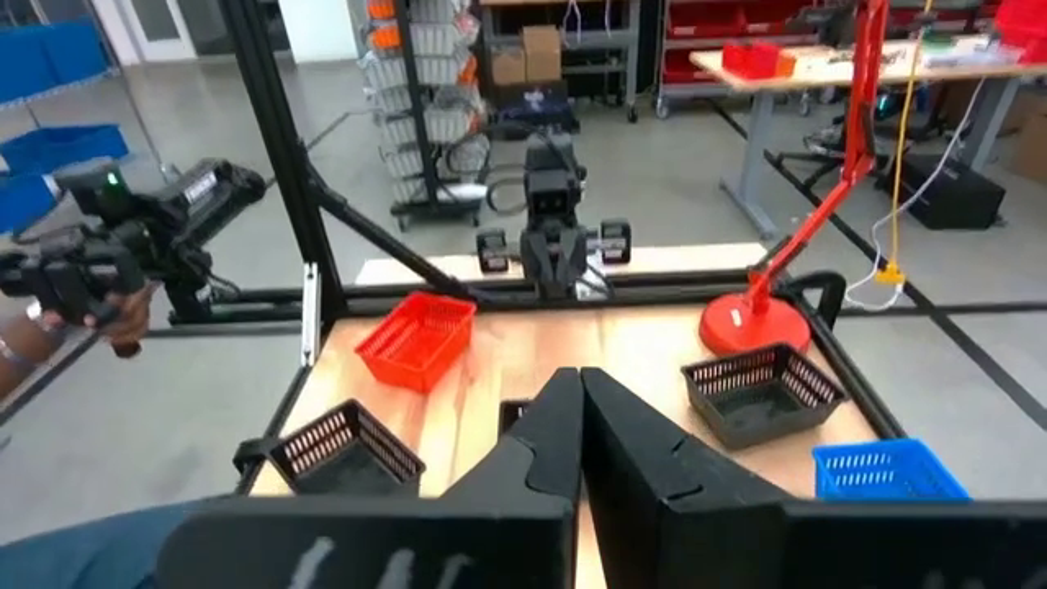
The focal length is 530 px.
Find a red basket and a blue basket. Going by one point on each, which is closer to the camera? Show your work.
Red basket: pixel (416, 344), depth ≈ 78.0 cm
Blue basket: pixel (892, 472), depth ≈ 51.8 cm
Depths: 51.8 < 78.0
Closer to the camera: blue basket
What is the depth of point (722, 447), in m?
0.602
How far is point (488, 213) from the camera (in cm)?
282.8
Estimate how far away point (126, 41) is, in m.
4.773
